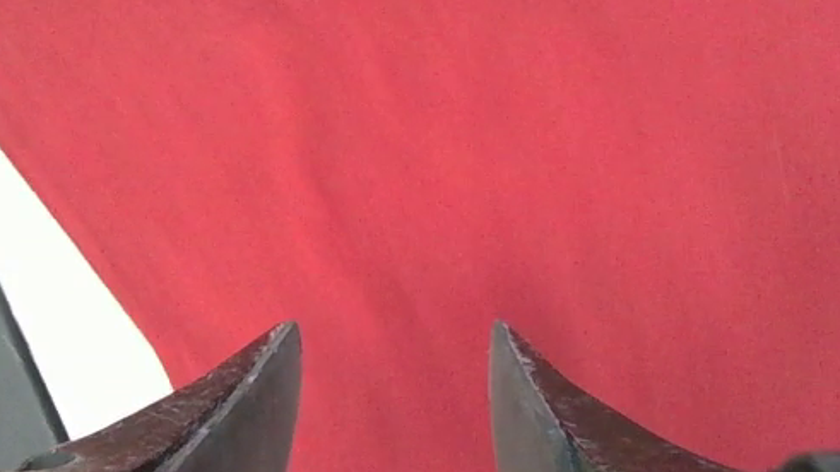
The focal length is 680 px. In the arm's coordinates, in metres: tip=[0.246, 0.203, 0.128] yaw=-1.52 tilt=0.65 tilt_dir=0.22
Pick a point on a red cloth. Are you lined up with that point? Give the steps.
Red cloth: at (609, 101)
Going straight down, the gripper lands at: (443, 235)
Error right in the image ≈ 0.059 m
Error up in the image ≈ 0.051 m
Image right, in the arm's axes = (cos(yaw), sin(yaw)) = (cos(-1.52), sin(-1.52)) = (0.051, -0.999)
Image up, in the arm's axes = (-sin(yaw), cos(yaw)) = (0.999, 0.051)
Move = error right × image right + error up × image up = 0.059 × (0.051, -0.999) + 0.051 × (0.999, 0.051) = (0.054, -0.056) m
New position = tip + move = (0.246, 0.203) + (0.054, -0.056) = (0.300, 0.147) m
Length of the move = √(0.054² + (-0.056)²) = 0.078 m
Lined up (within 0.02 m)? 0.078 ≥ 0.02, so no
